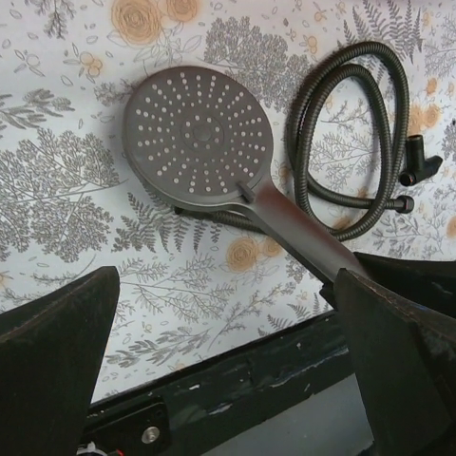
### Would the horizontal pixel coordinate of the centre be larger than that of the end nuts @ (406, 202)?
No

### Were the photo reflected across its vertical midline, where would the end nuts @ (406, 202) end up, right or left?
Left

